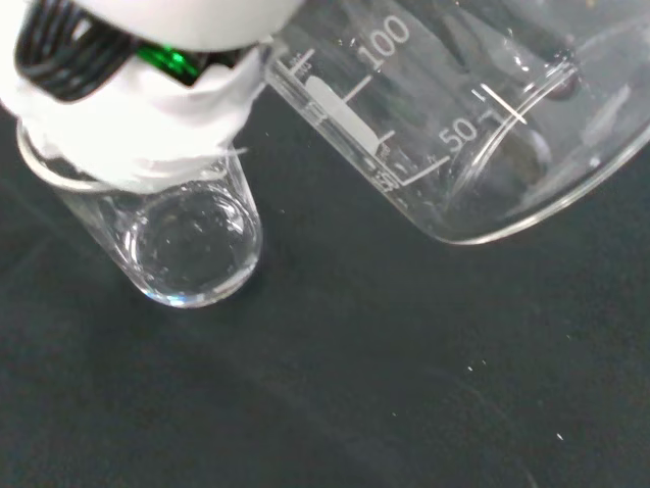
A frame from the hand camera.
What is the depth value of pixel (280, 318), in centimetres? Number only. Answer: 27.5
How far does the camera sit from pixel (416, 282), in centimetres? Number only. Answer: 27.8
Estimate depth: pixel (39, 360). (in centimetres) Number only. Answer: 27.3
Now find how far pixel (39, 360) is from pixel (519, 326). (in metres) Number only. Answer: 0.207
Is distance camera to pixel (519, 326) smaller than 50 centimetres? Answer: yes
